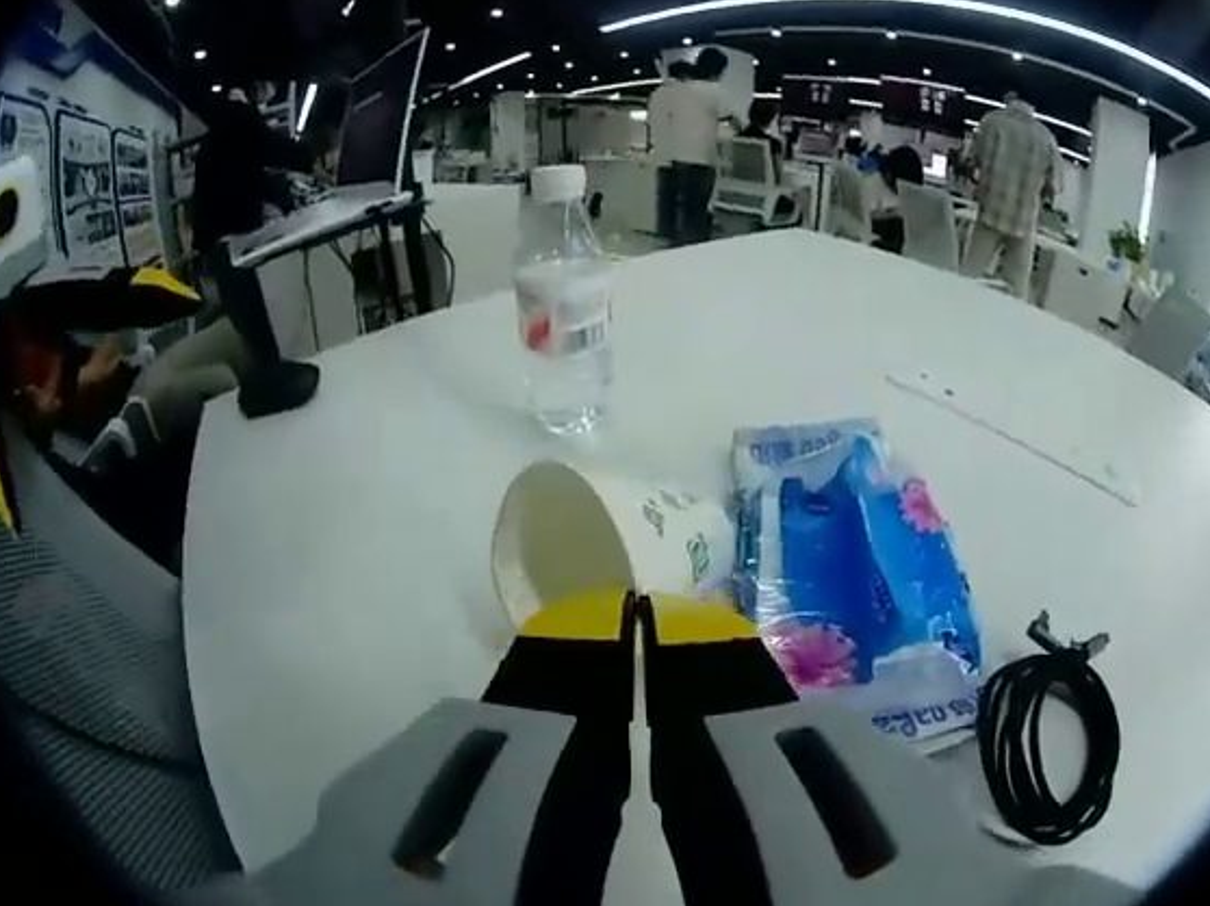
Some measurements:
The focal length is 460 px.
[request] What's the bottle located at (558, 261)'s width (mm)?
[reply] 56
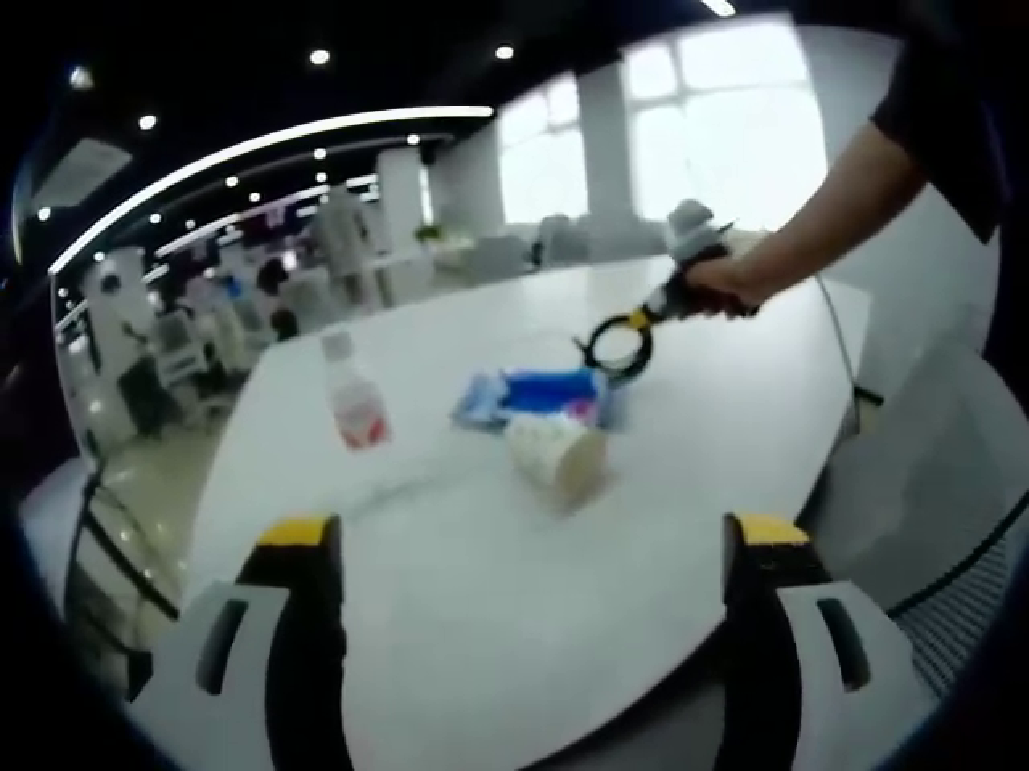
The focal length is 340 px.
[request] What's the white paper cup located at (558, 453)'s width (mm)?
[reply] 70
